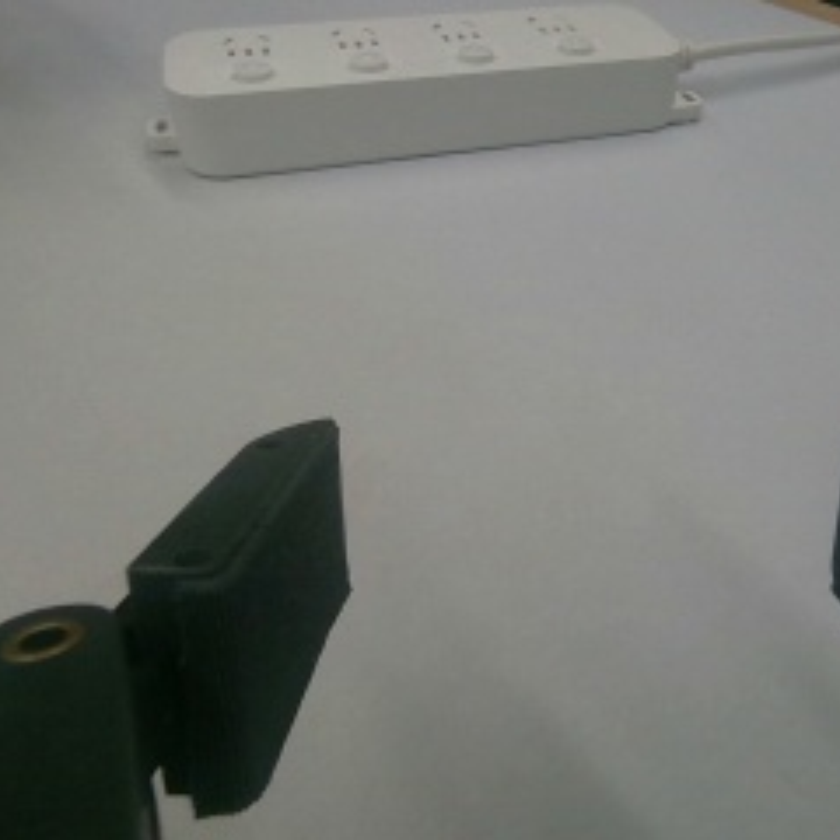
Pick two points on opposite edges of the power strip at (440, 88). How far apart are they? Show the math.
True size ≈ 19.6 cm
Edges: (170, 106), (680, 73)
Apparent size = sqrt((680 - 170)^2 + (106 - 73)^2) = 511 px
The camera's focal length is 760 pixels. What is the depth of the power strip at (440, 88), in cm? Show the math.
Depth = focal length * true size / apparent size = 760 * 19.6 / 511 = 29.2 cm
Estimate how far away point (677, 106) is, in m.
0.32
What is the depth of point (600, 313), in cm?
23.1
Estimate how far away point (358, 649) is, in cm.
15.0
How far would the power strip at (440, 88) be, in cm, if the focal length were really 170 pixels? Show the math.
Depth = focal length * true size / apparent size = 170 * 19.6 / 511 = 6.5 cm
